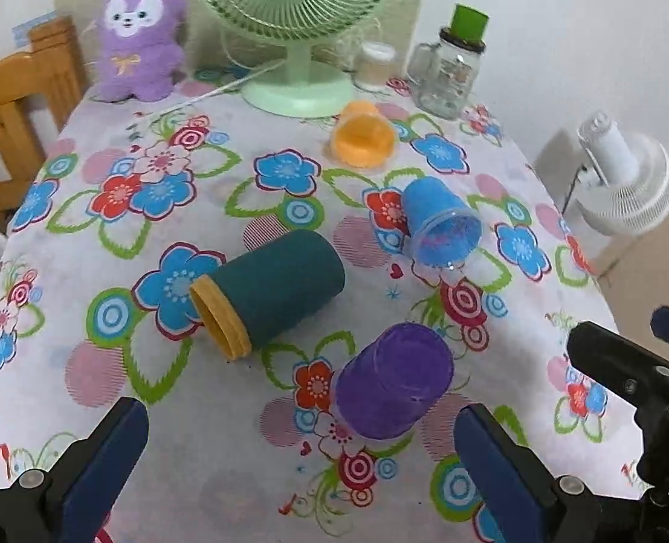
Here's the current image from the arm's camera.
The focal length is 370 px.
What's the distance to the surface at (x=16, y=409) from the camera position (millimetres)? Roughly 207 mm.
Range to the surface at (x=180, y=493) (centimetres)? Roughly 21.0 cm.
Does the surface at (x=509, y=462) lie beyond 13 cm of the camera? No.
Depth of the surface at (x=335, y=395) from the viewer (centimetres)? Roughly 27.3 cm.
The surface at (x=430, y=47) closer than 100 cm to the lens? Yes.
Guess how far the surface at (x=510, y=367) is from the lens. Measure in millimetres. Roughly 315 mm.
